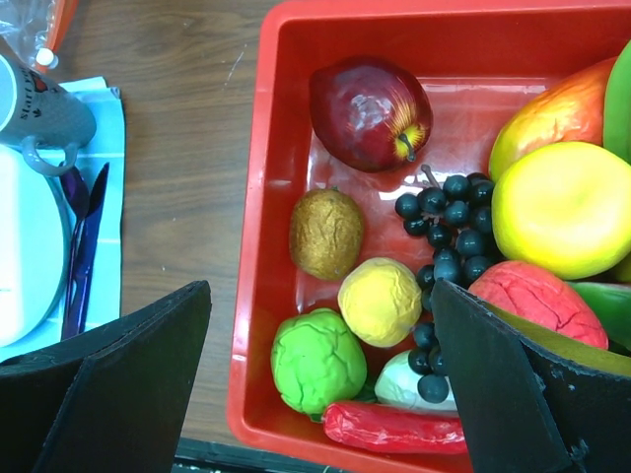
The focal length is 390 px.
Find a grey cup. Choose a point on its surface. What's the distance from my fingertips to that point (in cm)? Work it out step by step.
Where the fingertips would meet: pixel (319, 289), depth: about 14.9 cm
Grey cup: pixel (42, 117), depth: about 31.0 cm
Forward = object depth - fingertip depth = 31.0 - 14.9 = 16.1 cm
Right of the fingertips: about -22.6 cm
Down from the fingertips: about -11.9 cm
Straight-line distance = sqrt(forward^2 + right^2 + down^2) = sqrt(16.1^2 + (-22.6)^2 + (-11.9)^2) = 30.2 cm
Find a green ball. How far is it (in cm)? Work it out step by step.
Pixel: (318, 360)
Opposite edges: (274, 381), (357, 341)
Span in pixels = sqrt((357 - 274)^2 + (381 - 341)^2) = 92 px
True span: about 6.3 cm
Distance from the camera = focal length * true span / span in pixels = 390 * 6.3 / 92 = 26.7 cm
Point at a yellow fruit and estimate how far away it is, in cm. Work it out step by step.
Pixel: (380, 295)
Opposite edges: (352, 271), (410, 330)
Span in pixels = sqrt((410 - 352)^2 + (330 - 271)^2) = 83 px
True span: about 5.5 cm
Distance from the camera = focal length * true span / span in pixels = 390 * 5.5 / 83 = 25.8 cm
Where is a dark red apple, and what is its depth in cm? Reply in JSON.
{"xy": [371, 110], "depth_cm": 23.5}
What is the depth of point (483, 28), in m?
0.232
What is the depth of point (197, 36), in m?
0.349
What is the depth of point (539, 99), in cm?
24.3
